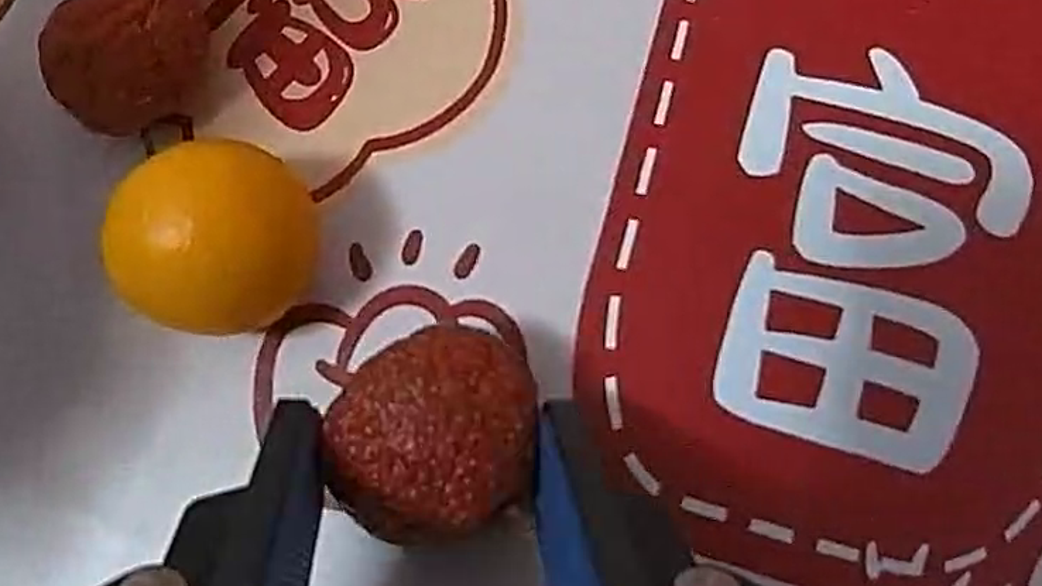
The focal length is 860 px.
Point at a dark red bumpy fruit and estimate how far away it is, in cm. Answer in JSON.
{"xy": [431, 434], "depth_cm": 10.7}
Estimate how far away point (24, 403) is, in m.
0.15
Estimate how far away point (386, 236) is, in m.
0.15
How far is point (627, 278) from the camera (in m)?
0.14
